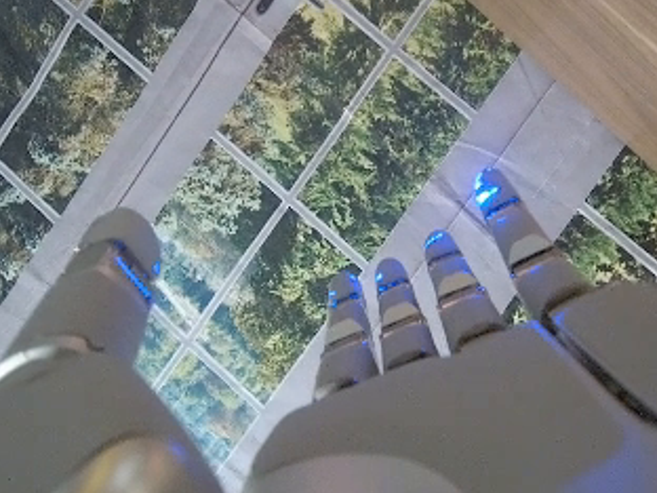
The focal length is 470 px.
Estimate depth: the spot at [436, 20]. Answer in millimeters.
507

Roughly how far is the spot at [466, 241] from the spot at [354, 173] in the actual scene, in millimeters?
142

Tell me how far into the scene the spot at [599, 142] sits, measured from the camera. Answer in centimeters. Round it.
47

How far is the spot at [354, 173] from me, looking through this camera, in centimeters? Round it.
53

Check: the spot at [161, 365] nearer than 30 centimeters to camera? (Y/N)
N

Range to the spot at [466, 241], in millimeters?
502

